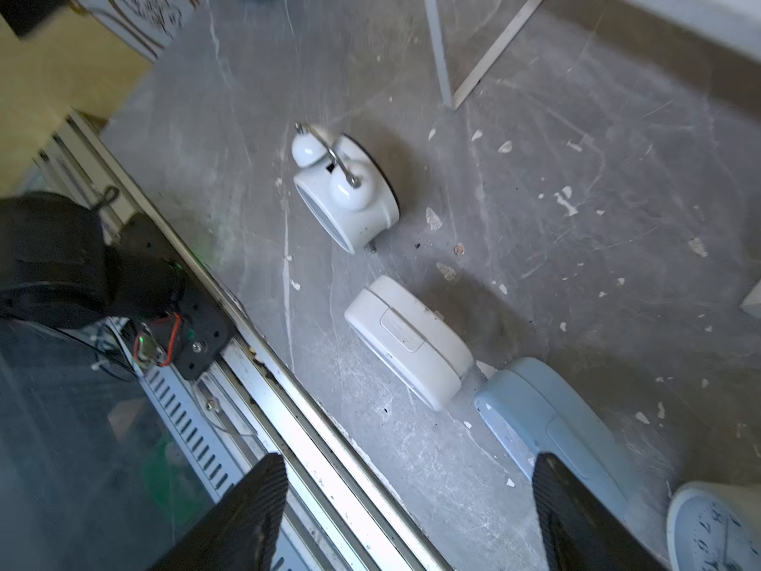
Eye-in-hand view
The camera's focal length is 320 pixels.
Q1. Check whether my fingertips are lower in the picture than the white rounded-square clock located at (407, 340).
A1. Yes.

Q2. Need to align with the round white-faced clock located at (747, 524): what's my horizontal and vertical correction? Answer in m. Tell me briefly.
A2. Approximately 0.193 meters to the right and 0.104 meters down.

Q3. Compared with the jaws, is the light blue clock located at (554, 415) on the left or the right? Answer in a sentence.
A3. Pretty sure it's right.

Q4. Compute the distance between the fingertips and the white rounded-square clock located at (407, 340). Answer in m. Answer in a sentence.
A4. The fingertips are 0.105 meters from the white rounded-square clock located at (407, 340).

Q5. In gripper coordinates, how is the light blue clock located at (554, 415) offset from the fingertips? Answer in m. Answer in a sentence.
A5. The hand-frame displacement from the fingertips to the light blue clock located at (554, 415) is 0.079 meters to the right, 0.045 meters down and 0.063 meters forward.

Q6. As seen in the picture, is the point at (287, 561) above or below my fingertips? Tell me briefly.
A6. In the picture, the point at (287, 561) is below the fingertips.

